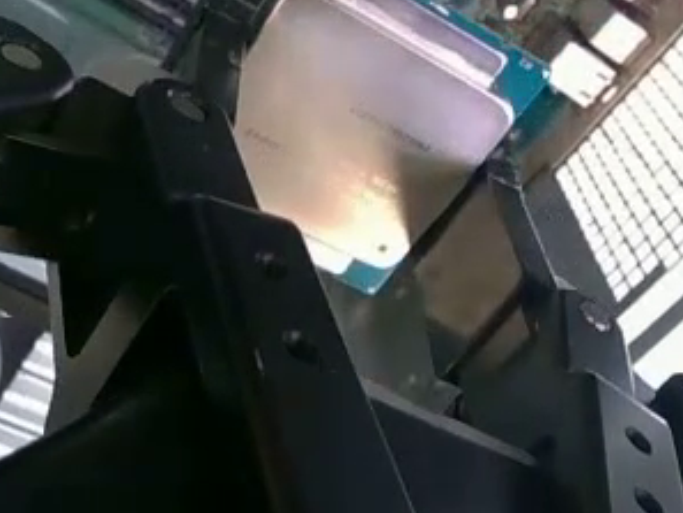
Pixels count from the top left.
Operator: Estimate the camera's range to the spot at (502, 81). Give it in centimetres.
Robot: About 13.8 cm
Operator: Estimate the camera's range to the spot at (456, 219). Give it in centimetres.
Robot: About 15.0 cm
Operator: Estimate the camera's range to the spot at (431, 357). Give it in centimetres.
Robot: About 14.1 cm
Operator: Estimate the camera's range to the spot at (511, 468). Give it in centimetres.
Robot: About 9.0 cm
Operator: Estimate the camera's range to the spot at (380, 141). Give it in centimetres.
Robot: About 14.0 cm
